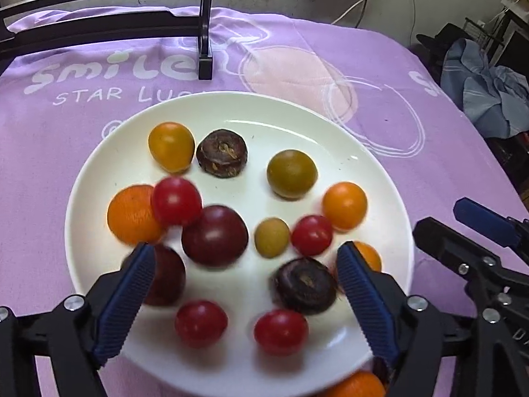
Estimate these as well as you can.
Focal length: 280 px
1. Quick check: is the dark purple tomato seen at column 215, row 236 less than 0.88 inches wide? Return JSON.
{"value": false}
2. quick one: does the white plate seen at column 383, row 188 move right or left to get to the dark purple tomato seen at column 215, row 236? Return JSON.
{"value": "left"}
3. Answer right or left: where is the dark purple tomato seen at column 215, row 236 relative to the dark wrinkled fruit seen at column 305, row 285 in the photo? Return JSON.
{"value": "left"}
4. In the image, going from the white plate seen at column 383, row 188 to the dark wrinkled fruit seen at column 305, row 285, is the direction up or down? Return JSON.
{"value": "down"}
